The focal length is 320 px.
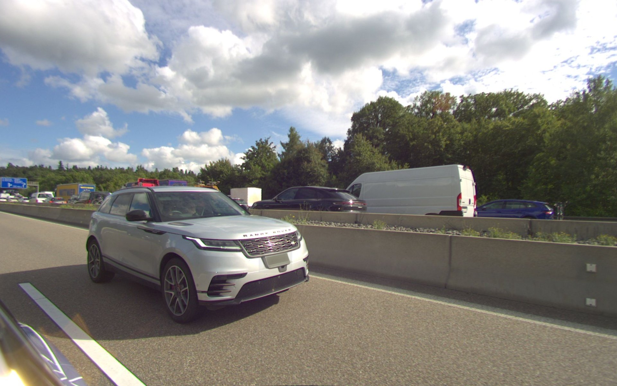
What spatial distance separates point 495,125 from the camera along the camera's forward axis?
41.1 metres

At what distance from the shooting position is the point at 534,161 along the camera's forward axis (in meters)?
31.6

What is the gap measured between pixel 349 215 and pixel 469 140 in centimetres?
4133

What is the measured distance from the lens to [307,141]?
48.6 m

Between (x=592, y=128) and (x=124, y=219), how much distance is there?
32171 millimetres

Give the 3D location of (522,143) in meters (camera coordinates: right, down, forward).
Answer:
(26.05, -5.60, 38.20)

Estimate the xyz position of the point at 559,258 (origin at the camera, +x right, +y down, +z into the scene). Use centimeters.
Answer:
(342, 86, 428)

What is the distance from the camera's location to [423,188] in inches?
463

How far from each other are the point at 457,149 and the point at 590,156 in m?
17.9

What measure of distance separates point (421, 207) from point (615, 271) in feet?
25.8

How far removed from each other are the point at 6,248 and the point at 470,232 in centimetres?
1279

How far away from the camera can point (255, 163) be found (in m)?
54.9

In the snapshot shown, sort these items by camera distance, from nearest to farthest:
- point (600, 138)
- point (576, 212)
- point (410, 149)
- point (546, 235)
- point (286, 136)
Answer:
point (546, 235) < point (576, 212) < point (600, 138) < point (410, 149) < point (286, 136)

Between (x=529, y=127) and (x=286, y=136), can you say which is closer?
(x=529, y=127)

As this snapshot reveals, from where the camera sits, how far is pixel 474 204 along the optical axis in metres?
10.7

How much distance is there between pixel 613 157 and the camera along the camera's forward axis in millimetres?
25216

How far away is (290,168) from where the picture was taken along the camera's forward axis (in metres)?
48.8

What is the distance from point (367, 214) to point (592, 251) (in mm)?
4120

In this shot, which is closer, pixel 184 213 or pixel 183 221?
pixel 183 221

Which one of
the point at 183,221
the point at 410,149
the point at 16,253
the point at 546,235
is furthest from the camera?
the point at 410,149

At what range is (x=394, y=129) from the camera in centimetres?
5932

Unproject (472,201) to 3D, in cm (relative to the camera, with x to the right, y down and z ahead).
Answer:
(564, 31, 1074)

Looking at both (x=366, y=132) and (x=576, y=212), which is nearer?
(x=576, y=212)
